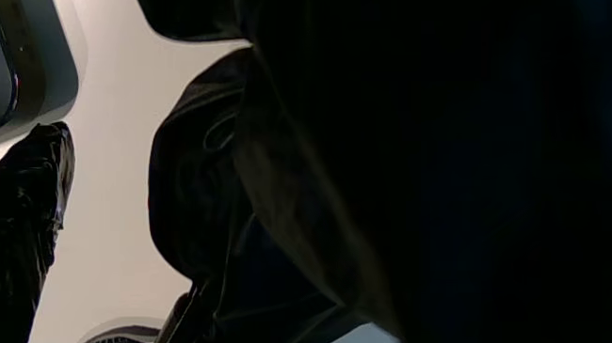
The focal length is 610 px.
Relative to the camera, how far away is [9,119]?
176mm

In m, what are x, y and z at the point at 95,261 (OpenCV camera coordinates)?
(-0.077, 0.033, 0.214)

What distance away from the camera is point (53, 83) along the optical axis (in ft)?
0.65

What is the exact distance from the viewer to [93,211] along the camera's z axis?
0.694 feet

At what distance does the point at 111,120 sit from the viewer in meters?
0.20

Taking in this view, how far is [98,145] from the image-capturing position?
208mm

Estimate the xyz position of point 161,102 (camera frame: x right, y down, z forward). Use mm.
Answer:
(-49, -23, 200)

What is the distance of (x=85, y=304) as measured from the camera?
21.8cm

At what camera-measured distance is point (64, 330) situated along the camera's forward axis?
0.730 ft

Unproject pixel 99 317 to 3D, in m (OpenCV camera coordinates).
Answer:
(-0.077, 0.054, 0.217)

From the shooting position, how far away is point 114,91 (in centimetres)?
20.2

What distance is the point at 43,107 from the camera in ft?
0.66
